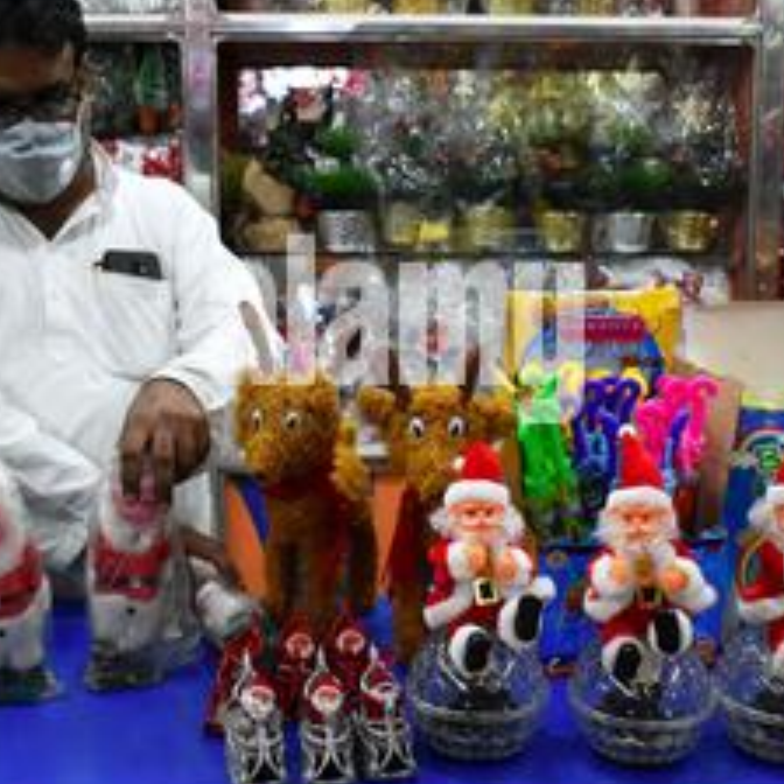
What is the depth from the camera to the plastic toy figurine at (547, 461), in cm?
130.9
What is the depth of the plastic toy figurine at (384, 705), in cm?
114.5
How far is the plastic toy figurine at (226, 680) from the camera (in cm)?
122.9
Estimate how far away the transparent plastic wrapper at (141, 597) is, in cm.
133.6
